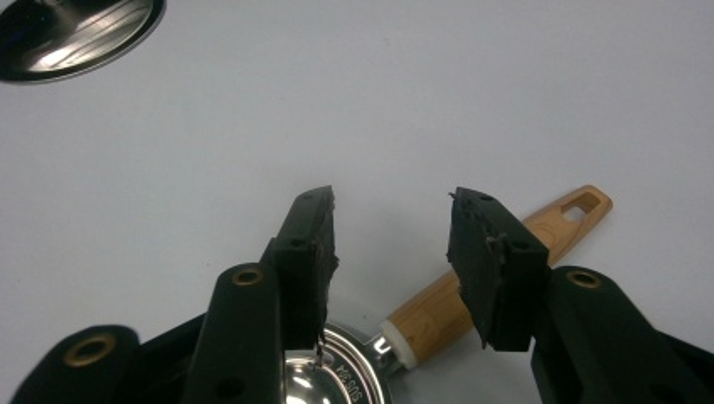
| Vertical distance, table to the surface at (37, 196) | 0.0 cm |
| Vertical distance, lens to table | 16.3 cm |
